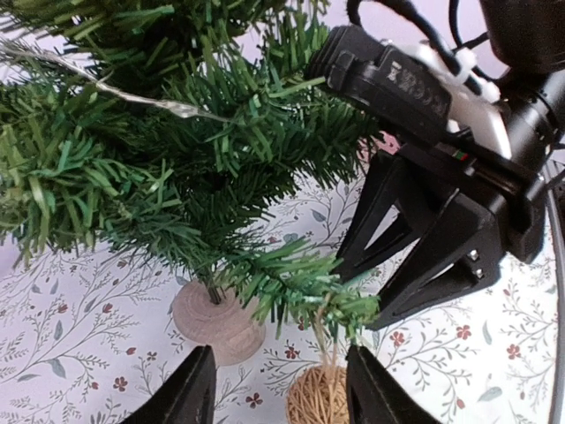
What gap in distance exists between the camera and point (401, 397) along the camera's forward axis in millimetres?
61

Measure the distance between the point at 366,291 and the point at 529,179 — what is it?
238mm

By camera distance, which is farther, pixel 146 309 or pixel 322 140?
pixel 146 309

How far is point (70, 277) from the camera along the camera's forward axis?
35.0 centimetres

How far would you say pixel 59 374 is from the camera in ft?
0.77

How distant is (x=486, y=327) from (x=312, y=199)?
29.7 cm

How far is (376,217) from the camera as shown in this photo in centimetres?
15.7

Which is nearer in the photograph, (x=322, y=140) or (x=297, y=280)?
(x=297, y=280)

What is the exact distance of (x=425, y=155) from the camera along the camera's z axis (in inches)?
5.39

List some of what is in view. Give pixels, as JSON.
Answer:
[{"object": "thin silver wire strand", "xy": [132, 95]}, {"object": "ball", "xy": [319, 399]}]

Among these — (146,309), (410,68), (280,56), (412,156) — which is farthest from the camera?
(146,309)

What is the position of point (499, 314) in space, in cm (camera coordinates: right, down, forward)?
(24.0, 11.7, 25.6)

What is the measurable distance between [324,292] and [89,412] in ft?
0.91

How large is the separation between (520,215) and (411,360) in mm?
195

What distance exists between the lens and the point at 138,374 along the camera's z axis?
244 millimetres

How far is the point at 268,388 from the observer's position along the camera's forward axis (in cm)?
23.4

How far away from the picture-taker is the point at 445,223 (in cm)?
11.6

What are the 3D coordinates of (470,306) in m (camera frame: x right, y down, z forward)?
(0.208, 0.108, 0.272)
